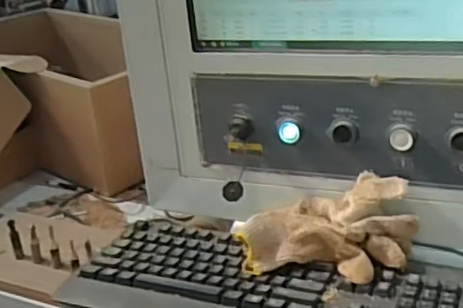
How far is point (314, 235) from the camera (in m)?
0.635
